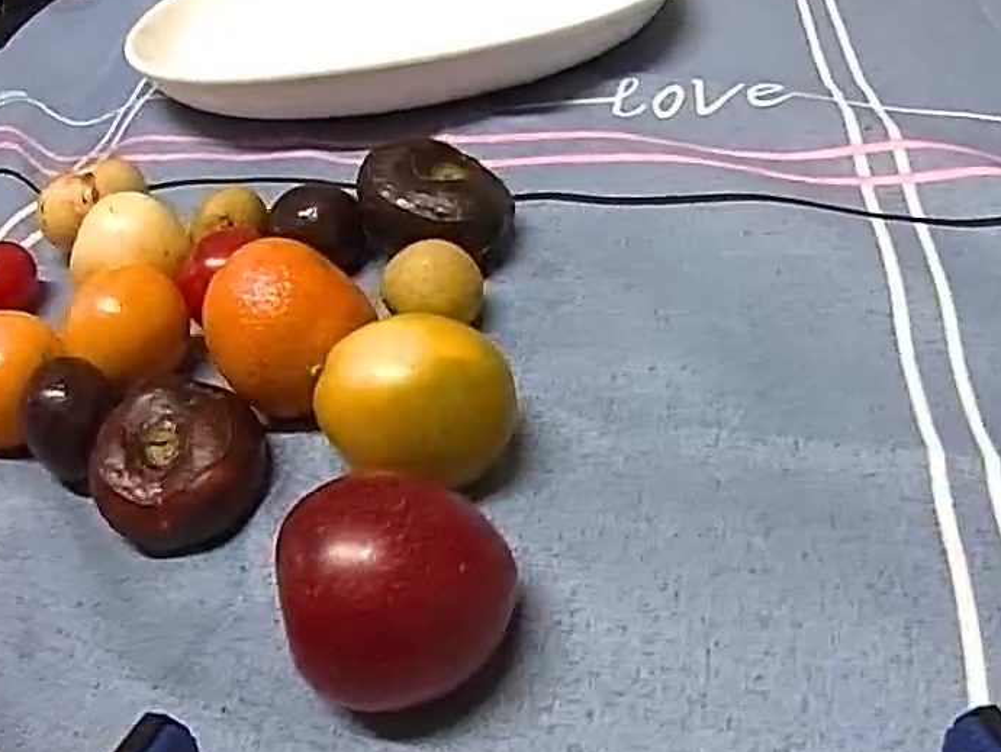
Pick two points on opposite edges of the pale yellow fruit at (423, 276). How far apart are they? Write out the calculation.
Actual size: about 2.5 cm
Edges: (384, 271), (483, 285)
Size in the image = sqrt((483 - 384)^2 + (285 - 271)^2) = 100 px
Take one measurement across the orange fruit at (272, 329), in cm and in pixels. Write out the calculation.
Actual size: about 3.5 cm
Edges: (234, 387), (322, 256)
Size in the image = sqrt((322 - 234)^2 + (387 - 256)^2) = 158 px
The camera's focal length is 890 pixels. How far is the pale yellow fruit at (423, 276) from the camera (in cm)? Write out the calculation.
Depth = focal length * actual size / size in the image = 890 * 2.5 / 100 = 22.2 cm
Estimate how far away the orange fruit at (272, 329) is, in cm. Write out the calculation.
Depth = focal length * actual size / size in the image = 890 * 3.5 / 158 = 19.7 cm
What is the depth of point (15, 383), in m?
0.193
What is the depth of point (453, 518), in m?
0.142
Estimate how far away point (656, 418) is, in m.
0.200
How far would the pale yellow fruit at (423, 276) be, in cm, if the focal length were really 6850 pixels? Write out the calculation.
Depth = focal length * actual size / size in the image = 6850 * 2.5 / 100 = 171.2 cm
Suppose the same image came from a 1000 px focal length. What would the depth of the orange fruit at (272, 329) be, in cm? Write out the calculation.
Depth = focal length * actual size / size in the image = 1000 * 3.5 / 158 = 22.2 cm
